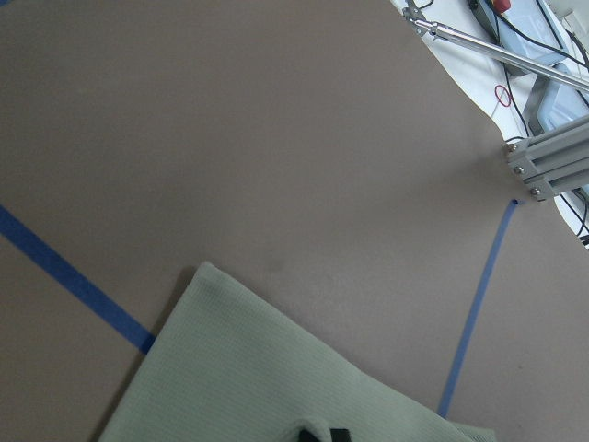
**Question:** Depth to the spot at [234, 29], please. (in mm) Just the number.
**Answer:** 323

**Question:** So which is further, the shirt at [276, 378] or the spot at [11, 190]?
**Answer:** shirt at [276, 378]

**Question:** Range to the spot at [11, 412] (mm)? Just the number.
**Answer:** 190

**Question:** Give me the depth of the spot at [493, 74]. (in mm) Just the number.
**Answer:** 736

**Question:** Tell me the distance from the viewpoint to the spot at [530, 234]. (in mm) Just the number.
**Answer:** 462

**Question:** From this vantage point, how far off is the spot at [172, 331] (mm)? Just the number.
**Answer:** 234

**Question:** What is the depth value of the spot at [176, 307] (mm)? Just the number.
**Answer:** 239

